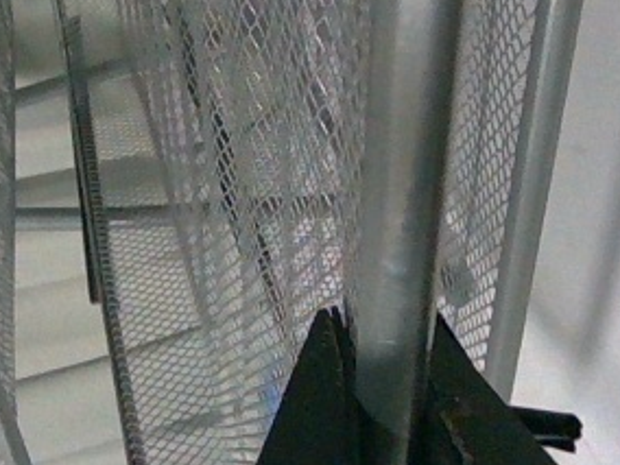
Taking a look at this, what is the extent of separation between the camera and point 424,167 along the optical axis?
0.074 metres

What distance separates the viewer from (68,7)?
41.9 centimetres

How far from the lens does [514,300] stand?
182mm

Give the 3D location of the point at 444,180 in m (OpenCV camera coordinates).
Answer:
(0.012, -0.005, 0.076)

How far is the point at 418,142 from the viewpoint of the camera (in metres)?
0.073

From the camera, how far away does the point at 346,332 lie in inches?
3.67

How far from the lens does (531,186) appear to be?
6.57 inches

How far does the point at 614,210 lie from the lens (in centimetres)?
22.4

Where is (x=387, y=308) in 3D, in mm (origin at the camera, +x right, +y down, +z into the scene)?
(7, 7, 81)

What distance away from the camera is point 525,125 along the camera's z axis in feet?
0.529

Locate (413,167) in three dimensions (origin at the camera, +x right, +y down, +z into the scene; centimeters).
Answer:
(0.9, -0.6, 7.4)

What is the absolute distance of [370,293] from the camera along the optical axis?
81 mm
